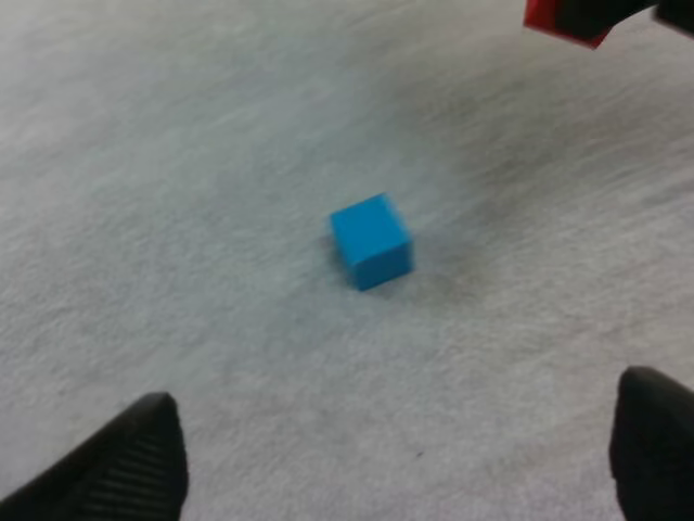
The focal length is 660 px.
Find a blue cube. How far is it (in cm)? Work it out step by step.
Position in the image: (371, 242)
Endpoints: (357, 204), (388, 280)
Span in the image = √((388 − 357)² + (280 − 204)²) = 82 px
True span ≈ 4.5 cm
Distance from the camera = focal length × true span / span in the image = 660 × 4.5 / 82 = 36.2 cm
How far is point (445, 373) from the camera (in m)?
0.344
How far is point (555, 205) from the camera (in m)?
0.395
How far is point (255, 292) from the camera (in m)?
0.370
